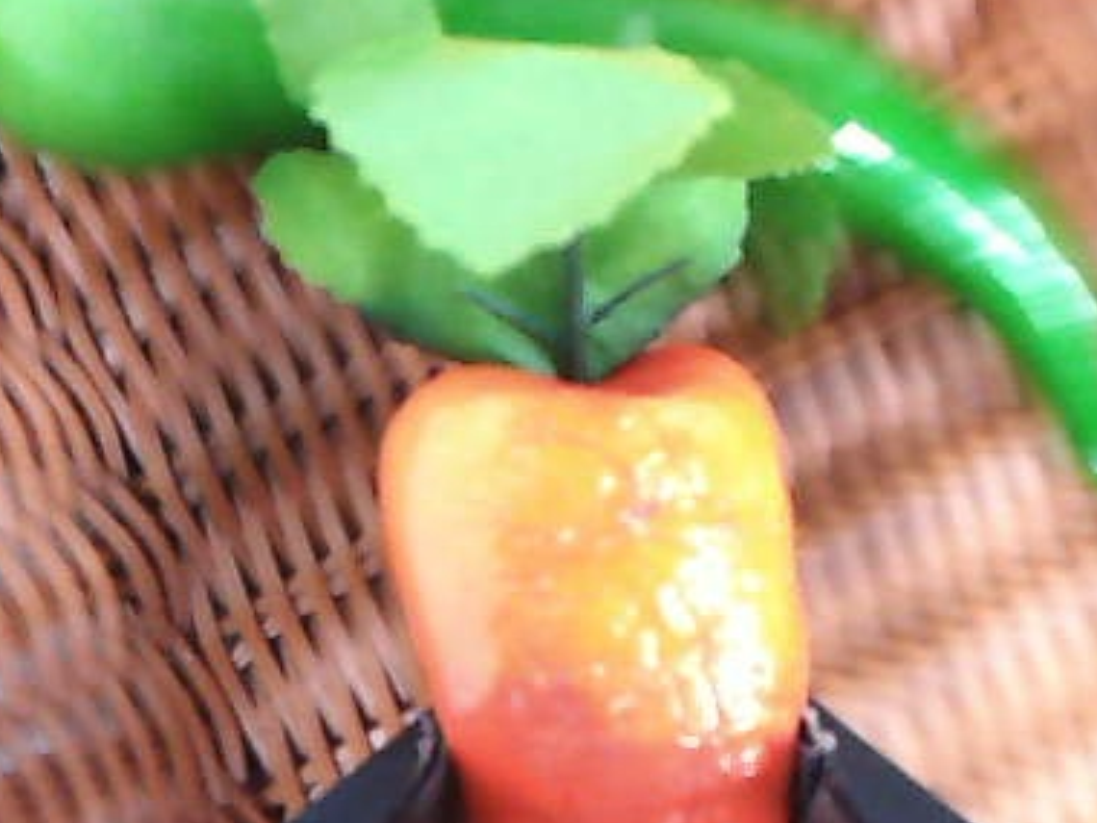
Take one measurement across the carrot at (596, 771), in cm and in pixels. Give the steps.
Actual span: about 3.0 cm
Edges: (465, 788), (794, 746)
Span in the image = sqrt((794 - 465)^2 + (788 - 746)^2) = 332 px
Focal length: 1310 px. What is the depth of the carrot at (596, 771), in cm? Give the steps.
Depth = focal length * actual span / span in the image = 1310 * 3.0 / 332 = 11.8 cm
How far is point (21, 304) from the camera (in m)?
0.183
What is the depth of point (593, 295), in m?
0.120
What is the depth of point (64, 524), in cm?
17.5
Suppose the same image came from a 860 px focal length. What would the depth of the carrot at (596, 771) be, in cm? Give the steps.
Depth = focal length * actual span / span in the image = 860 * 3.0 / 332 = 7.8 cm
